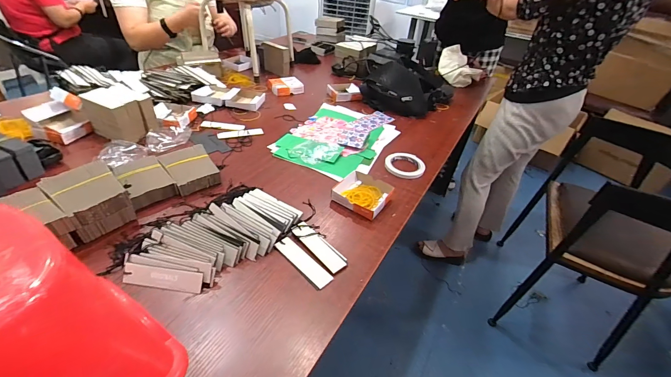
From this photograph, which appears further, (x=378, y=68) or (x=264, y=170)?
(x=378, y=68)

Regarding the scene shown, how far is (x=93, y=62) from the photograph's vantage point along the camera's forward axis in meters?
2.010

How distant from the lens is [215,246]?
1.744 ft

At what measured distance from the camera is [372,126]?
1000mm

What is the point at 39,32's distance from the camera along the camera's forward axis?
1701mm

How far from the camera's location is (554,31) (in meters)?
0.990

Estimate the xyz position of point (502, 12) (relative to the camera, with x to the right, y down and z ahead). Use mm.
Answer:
(591, -624, 1076)

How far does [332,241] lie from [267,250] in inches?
4.96

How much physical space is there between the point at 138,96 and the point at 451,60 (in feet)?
4.245

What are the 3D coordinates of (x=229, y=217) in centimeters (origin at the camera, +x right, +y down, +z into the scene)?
(-20.3, 5.6, 58.2)

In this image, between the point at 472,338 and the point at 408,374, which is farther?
the point at 472,338

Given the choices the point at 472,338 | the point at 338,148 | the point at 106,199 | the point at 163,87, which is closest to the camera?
the point at 106,199

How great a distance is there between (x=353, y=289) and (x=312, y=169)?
1.163ft

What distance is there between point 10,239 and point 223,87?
37.78 inches

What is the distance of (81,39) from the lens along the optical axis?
1913 millimetres

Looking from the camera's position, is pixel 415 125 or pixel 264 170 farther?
pixel 415 125

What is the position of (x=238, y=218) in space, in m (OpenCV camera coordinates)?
(-0.187, 0.058, 0.585)

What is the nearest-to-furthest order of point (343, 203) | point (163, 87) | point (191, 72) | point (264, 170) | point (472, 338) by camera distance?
1. point (343, 203)
2. point (264, 170)
3. point (163, 87)
4. point (191, 72)
5. point (472, 338)

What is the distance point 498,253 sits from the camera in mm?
1705

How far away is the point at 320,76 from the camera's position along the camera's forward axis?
1467 mm

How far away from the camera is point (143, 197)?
2.028 ft

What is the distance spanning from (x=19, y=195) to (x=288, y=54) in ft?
3.395

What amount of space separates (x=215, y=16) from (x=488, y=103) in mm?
2131
